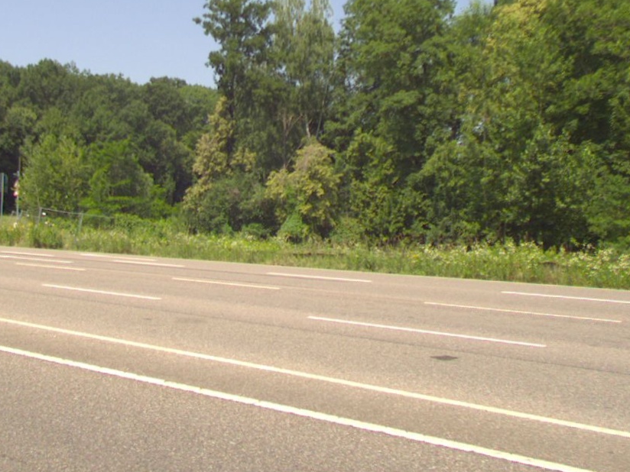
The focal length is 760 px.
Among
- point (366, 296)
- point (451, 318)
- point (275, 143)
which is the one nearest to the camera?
point (451, 318)

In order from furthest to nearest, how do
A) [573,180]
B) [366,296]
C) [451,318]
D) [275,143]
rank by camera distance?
1. [275,143]
2. [573,180]
3. [366,296]
4. [451,318]

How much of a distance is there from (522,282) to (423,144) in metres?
31.9

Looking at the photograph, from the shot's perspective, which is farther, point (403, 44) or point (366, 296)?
point (403, 44)

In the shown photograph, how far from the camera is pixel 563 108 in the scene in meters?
55.2

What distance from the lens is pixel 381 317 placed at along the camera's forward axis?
11.3m

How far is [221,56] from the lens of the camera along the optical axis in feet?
198

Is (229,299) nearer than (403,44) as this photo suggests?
Yes

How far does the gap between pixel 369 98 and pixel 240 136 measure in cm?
1204

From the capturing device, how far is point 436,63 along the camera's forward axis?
178ft

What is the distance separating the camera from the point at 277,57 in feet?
198

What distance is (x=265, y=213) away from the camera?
5585cm

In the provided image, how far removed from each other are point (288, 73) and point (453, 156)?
25019 mm

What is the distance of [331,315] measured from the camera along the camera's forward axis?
1165 centimetres

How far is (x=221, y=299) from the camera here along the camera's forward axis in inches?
516

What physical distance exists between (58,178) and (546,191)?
111 feet

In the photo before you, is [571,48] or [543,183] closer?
[543,183]

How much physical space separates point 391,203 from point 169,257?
81.2 feet

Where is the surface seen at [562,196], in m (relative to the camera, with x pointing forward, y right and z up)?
(46.01, 13.73, 2.26)

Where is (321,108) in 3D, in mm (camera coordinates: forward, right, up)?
(68400, 511, 11037)

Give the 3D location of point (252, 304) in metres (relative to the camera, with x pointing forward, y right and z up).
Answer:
(12.51, -1.03, -1.07)

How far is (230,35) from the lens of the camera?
62.2m

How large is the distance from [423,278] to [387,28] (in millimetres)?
32032
